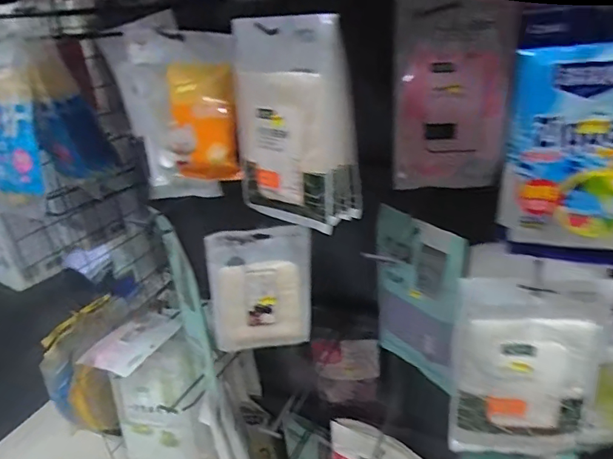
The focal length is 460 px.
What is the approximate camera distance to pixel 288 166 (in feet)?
1.774

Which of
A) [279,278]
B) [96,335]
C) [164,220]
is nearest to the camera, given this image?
[279,278]

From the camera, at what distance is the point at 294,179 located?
0.544m

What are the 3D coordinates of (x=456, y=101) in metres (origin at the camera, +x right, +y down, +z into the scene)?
(0.219, -0.186, 0.644)

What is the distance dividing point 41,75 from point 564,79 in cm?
66.5

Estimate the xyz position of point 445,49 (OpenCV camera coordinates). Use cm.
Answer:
(19.2, -24.9, 61.4)

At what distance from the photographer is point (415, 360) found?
755 mm

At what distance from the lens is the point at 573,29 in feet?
1.232

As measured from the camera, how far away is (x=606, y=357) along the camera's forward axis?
0.579 meters

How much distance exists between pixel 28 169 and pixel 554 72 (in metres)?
0.689

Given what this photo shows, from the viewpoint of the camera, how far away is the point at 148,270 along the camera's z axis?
45.61 inches

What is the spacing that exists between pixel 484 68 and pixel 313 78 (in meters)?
0.280

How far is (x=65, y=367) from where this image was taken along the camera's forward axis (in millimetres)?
1009

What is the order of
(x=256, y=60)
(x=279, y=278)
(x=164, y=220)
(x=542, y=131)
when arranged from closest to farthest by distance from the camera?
1. (x=542, y=131)
2. (x=256, y=60)
3. (x=279, y=278)
4. (x=164, y=220)

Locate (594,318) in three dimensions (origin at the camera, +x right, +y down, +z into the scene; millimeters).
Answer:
(324, 100, 487)

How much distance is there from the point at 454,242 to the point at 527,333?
15.5 cm

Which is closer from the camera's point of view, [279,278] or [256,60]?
[256,60]

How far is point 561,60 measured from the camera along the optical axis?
0.382 metres

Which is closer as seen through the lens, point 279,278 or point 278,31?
point 278,31

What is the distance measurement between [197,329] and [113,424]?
1.647 feet

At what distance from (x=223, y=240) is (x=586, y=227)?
41.5cm

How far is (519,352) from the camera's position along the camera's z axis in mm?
528

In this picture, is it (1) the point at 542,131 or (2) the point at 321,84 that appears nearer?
(1) the point at 542,131
